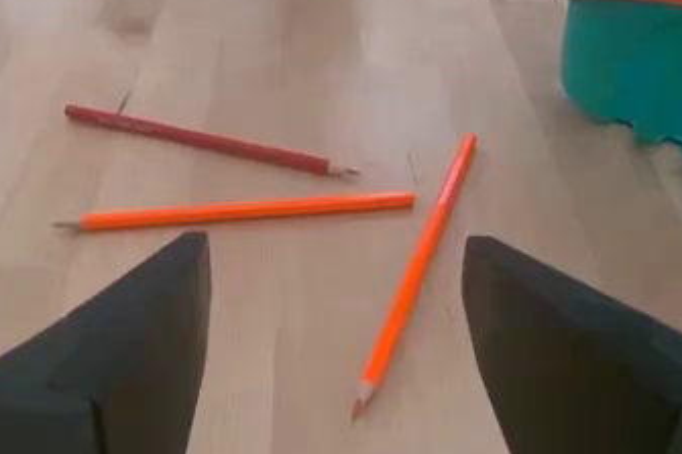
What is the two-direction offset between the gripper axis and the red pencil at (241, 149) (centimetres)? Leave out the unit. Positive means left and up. 2.9, -5.9
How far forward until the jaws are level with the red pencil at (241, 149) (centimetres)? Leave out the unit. 24.1
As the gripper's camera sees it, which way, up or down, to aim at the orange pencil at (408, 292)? down
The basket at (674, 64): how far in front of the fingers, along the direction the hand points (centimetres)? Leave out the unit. 20.6
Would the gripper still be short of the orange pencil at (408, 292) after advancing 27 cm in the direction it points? No
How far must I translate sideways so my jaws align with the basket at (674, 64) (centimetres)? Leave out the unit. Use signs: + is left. -17.3
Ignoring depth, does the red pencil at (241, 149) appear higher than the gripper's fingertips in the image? Yes
